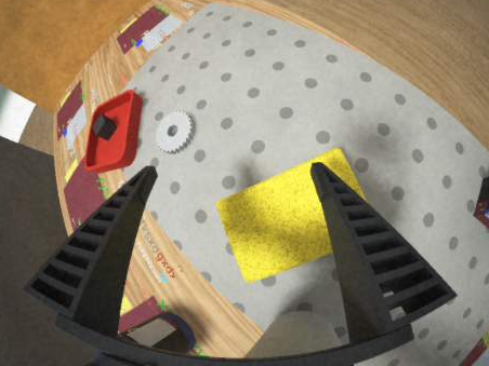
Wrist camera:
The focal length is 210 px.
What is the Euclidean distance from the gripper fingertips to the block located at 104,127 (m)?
0.244
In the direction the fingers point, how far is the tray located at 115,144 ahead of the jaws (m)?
0.135
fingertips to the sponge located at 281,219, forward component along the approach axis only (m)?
0.008
